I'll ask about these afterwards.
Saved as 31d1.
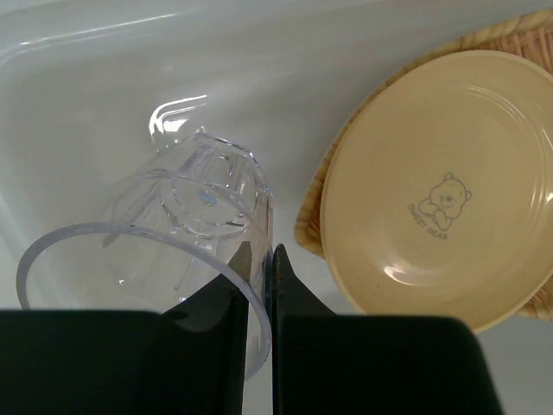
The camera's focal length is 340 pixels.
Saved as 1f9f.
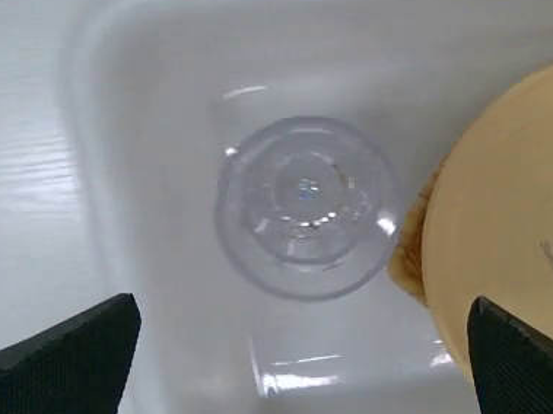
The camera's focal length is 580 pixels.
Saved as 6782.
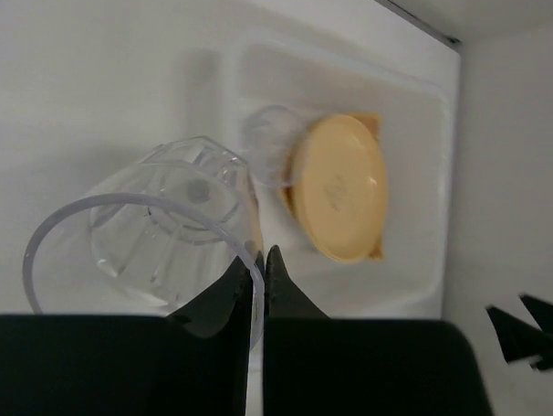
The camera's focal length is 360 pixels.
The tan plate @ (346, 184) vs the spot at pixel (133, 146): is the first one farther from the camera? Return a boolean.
True
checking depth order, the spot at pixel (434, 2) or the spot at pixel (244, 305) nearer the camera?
spot at pixel (244, 305)
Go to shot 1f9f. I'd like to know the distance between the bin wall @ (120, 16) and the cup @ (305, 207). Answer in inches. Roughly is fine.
6
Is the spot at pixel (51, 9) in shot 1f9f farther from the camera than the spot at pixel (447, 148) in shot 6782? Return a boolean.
False
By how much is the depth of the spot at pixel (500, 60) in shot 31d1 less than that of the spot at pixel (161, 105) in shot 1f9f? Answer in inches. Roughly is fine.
5
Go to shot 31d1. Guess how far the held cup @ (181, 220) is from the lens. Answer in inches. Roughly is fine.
9
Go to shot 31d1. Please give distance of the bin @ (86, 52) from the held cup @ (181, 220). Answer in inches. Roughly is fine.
5
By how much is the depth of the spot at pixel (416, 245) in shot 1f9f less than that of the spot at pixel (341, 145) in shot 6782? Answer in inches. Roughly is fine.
8
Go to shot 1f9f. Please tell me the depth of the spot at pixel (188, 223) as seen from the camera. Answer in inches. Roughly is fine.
14
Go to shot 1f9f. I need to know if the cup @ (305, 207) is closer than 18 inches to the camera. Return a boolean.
True
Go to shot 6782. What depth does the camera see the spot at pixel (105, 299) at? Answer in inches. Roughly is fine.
12
